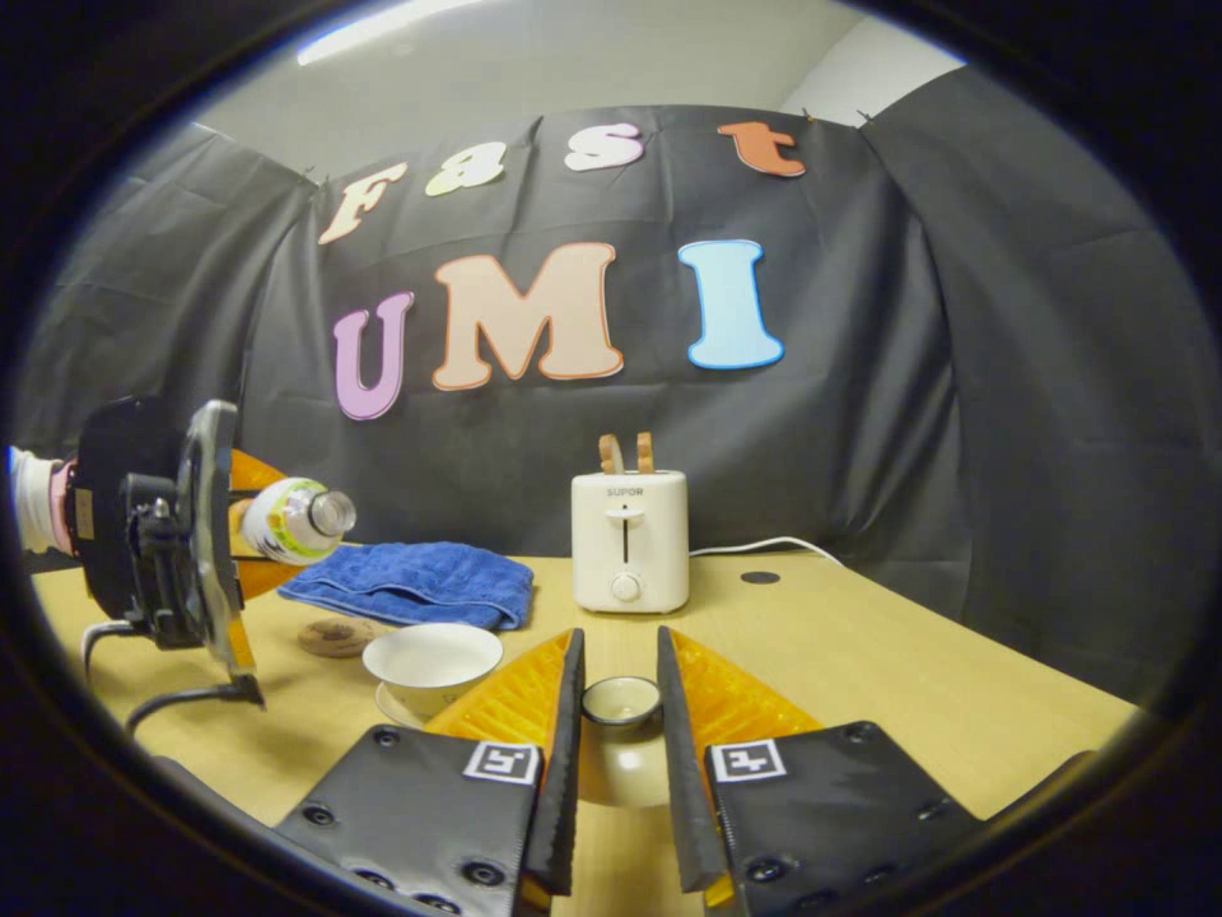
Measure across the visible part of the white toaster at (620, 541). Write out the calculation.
Physical size ≈ 13.6 cm
Edges: (572, 541), (688, 541)
Apparent size = 688 − 572 = 116 px
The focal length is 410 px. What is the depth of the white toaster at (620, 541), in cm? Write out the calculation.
Distance from the camera = focal length × physical size / apparent size = 410 × 13.6 / 116 = 48.1 cm
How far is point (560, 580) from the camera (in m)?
0.60
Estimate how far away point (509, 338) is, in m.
0.77
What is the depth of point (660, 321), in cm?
76.7
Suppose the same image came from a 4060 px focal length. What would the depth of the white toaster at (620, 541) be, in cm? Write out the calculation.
Distance from the camera = focal length × physical size / apparent size = 4060 × 13.6 / 116 = 476.0 cm
